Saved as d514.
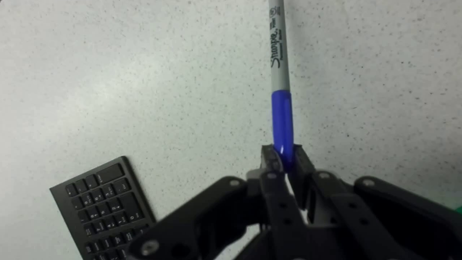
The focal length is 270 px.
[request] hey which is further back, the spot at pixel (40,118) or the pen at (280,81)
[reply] the spot at pixel (40,118)
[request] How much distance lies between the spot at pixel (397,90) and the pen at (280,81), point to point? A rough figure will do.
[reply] 92 mm
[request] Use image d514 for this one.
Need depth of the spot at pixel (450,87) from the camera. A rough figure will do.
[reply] 181 mm
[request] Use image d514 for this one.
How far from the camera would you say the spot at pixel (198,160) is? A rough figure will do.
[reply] 276 mm
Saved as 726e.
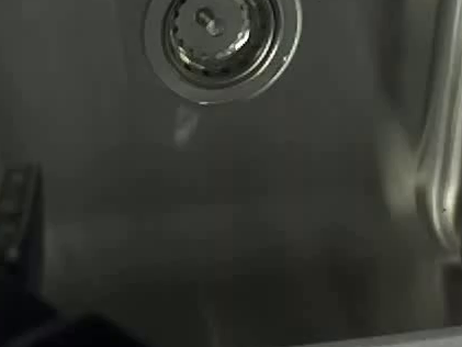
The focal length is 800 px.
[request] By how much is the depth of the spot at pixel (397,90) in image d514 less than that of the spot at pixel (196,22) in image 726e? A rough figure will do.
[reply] 203 mm
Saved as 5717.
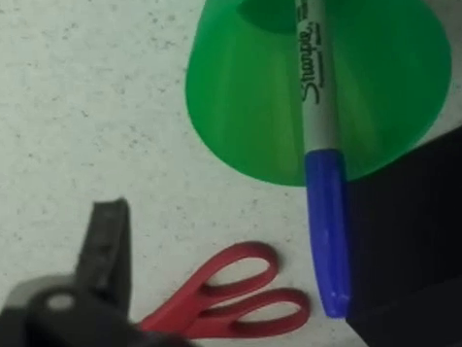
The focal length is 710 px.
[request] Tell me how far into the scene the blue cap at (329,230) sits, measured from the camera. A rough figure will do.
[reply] 217 mm
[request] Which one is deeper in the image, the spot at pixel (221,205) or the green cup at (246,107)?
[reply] the spot at pixel (221,205)
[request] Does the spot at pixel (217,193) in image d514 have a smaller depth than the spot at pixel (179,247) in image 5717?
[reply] yes
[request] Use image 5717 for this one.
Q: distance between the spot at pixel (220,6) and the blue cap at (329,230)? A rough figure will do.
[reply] 74 mm
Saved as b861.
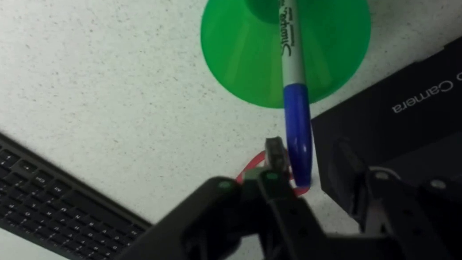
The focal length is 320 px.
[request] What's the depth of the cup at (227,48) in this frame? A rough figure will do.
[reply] 175 mm
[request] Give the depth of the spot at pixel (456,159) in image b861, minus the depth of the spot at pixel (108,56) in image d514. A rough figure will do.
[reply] -105 mm
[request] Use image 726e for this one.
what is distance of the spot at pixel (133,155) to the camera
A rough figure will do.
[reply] 418 mm
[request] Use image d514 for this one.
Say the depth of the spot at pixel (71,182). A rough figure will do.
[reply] 339 mm
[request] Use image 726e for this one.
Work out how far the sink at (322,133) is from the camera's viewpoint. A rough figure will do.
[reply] 447 mm
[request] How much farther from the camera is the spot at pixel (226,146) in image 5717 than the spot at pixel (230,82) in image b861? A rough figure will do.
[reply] 62 mm
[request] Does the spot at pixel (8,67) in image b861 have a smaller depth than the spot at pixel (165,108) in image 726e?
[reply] yes
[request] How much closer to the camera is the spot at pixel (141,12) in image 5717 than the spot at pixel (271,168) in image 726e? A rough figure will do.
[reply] 167 mm
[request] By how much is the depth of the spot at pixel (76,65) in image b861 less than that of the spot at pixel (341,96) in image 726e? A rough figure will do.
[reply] 177 mm
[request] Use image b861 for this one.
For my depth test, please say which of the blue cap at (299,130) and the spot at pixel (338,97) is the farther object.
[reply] the spot at pixel (338,97)
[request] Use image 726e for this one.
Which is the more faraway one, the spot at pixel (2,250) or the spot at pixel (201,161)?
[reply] the spot at pixel (201,161)
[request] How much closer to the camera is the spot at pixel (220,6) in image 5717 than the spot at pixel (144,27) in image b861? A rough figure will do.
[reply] 34 mm
